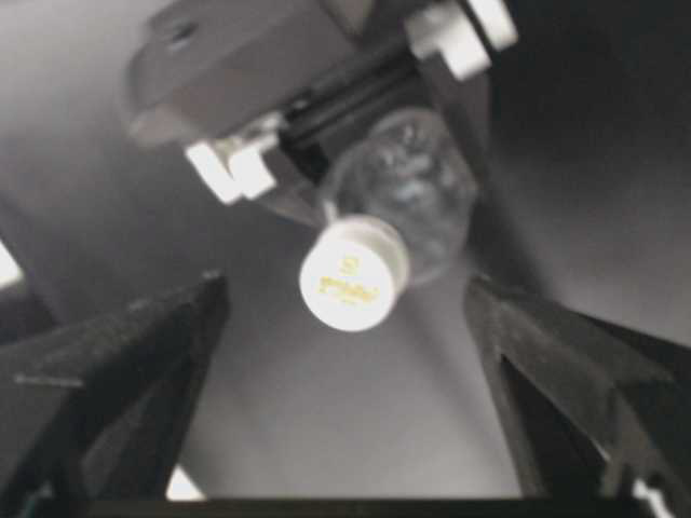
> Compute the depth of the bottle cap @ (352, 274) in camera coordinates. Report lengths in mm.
215 millimeters.
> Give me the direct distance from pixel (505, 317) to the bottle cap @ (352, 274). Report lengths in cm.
9.3 centimeters.
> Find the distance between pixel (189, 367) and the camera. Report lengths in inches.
5.3 inches.
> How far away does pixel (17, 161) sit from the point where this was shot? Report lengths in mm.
443 millimeters.
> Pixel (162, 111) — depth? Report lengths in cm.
21.1 centimeters.
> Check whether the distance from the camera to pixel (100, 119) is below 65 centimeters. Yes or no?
Yes.
